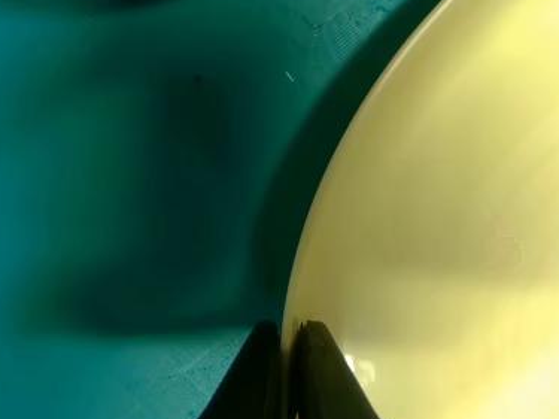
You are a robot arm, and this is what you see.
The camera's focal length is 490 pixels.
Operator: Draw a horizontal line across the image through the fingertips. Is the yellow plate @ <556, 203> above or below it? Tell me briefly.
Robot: The yellow plate @ <556, 203> appears above the fingertips in the image.
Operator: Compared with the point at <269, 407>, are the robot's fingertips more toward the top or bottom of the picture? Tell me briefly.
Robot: The robot's fingertips are closer to the top edge than the point at <269, 407>.
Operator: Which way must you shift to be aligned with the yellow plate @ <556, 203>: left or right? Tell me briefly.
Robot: Right, as far as I can tell.
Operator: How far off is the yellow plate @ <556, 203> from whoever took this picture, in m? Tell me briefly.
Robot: About 0.106 m from the camera.
